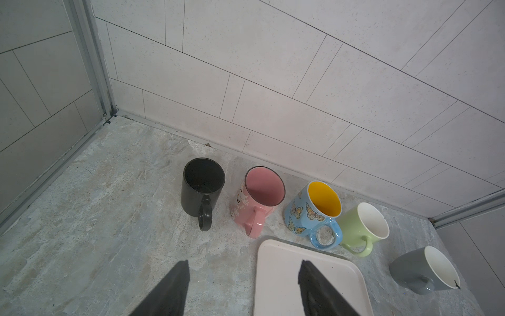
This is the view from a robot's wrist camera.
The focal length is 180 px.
Are both of these false from the camera's view: 'the blue butterfly mug at (x=313, y=211) is right of the gripper' and 'the gripper is left of the blue butterfly mug at (x=313, y=211)'?
=> no
To stop the blue butterfly mug at (x=313, y=211) from being pushed sideways into the black mug at (x=204, y=173), which side of the blue butterfly mug at (x=313, y=211) should a stopper go on, right or left, as the camera sees it?
=> left
